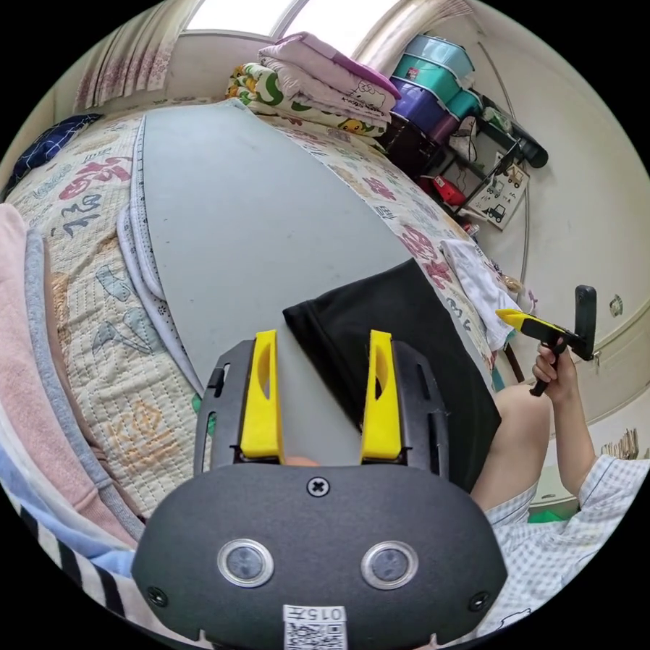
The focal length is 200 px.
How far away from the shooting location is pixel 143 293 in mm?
188

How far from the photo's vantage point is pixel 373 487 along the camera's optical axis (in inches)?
1.79

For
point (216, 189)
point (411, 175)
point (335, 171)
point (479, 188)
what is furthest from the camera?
point (411, 175)

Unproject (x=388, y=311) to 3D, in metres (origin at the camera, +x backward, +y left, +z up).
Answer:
(-0.286, -0.092, 0.020)

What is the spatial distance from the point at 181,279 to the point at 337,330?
0.649 feet

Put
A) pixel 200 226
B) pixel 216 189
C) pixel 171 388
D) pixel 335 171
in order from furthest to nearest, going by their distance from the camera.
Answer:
1. pixel 335 171
2. pixel 216 189
3. pixel 200 226
4. pixel 171 388

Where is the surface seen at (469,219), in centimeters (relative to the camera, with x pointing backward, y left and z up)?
(-172.6, -159.0, 116.0)

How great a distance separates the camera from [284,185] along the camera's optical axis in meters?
0.382

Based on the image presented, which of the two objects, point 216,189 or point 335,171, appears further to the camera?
point 335,171

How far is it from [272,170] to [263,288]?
0.364 meters

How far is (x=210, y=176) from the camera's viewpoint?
30.2 cm

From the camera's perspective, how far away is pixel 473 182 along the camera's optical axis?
1597 millimetres

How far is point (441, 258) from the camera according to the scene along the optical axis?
0.621m

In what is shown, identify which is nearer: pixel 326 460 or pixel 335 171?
pixel 326 460

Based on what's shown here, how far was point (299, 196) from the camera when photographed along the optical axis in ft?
1.253

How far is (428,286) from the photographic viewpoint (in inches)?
14.21

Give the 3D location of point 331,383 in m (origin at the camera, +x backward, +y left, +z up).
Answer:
(-0.227, -0.008, -0.067)

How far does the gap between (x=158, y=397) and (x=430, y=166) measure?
9.080 ft

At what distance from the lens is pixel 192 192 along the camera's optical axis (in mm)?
265

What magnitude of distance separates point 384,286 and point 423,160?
228.5 centimetres

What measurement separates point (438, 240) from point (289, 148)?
0.648m

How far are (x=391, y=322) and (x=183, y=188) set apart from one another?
425 millimetres

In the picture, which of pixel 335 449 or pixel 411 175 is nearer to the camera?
pixel 335 449
